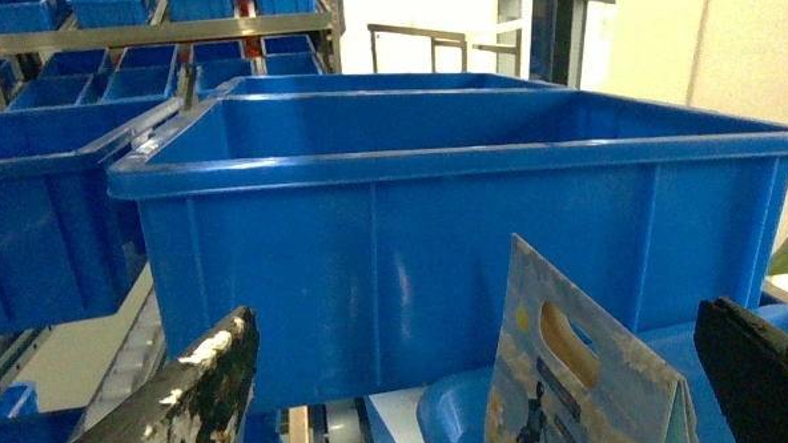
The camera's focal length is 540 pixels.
1. what in-plane offset gets the end effector aligned with the bag in the wrist cam view
Report lengths in cm.
4.8 right, then 10.2 down
2. Quick one: depth of the bag (cm)? Digits only.
19.9
